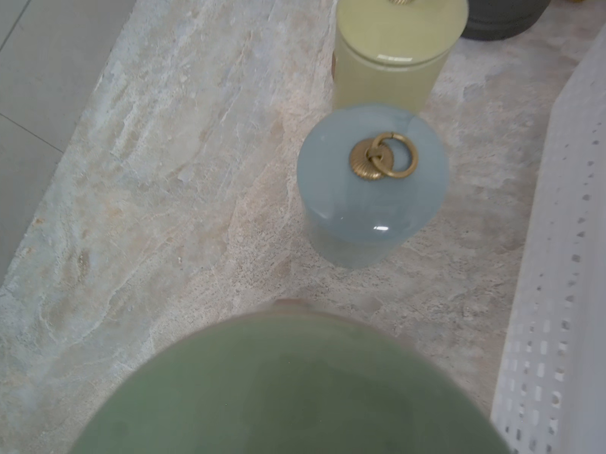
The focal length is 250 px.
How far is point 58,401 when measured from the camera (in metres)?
0.19

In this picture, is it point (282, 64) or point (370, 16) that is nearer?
point (370, 16)

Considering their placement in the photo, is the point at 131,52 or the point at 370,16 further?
the point at 131,52

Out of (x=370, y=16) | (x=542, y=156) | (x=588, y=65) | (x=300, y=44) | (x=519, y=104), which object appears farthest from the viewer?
(x=300, y=44)

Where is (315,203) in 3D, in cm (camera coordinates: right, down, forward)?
(0.6, -1.1, 13.4)

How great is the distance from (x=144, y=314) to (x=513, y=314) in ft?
0.91

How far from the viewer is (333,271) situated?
0.21 m

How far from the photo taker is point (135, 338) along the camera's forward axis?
7.97 inches

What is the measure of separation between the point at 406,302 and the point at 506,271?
79 mm

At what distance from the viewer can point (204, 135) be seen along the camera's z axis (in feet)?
0.83

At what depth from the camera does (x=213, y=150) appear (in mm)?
247

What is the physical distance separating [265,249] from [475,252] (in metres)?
0.17

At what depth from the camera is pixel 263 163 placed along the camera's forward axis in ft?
0.78

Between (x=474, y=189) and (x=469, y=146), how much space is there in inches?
1.48

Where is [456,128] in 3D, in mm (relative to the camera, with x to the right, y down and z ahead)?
(137, -82, 232)

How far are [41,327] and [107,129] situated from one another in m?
0.18

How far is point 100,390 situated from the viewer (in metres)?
0.19

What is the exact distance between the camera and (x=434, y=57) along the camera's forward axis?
155 mm

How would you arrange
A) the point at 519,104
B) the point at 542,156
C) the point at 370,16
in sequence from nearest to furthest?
1. the point at 370,16
2. the point at 542,156
3. the point at 519,104

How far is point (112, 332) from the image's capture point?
205 millimetres

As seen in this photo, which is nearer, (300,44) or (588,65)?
(588,65)

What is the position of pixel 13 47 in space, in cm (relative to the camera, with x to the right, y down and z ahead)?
(-29.4, -17.2, 25.4)

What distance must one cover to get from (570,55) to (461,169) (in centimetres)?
14.7
